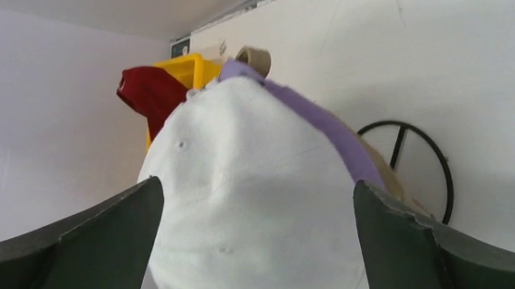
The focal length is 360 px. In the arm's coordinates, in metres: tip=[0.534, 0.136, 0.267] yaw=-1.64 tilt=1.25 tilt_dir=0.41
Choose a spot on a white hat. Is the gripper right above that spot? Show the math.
White hat: pixel (257, 245)
Going straight down, the gripper lands at: (506, 189)
Gap right in the picture ≈ -0.037 m
Gap up in the picture ≈ -0.030 m
Picture right, in the arm's axes = (cos(yaw), sin(yaw)) = (cos(-1.64), sin(-1.64)) = (-0.069, -0.998)
Picture up, in the arm's axes = (-sin(yaw), cos(yaw)) = (0.998, -0.069)
Move = gap right × picture right + gap up × picture up = -0.037 × (-0.069, -0.998) + (-0.030) × (0.998, -0.069) = (-0.027, 0.039) m
Target = tip + move = (0.534, 0.136) + (-0.027, 0.039) = (0.507, 0.175) m
Distance to move = √((-0.027)² + 0.039²) = 0.047 m
Lined up (within 0.02 m)? 0.047 ≥ 0.02, so no
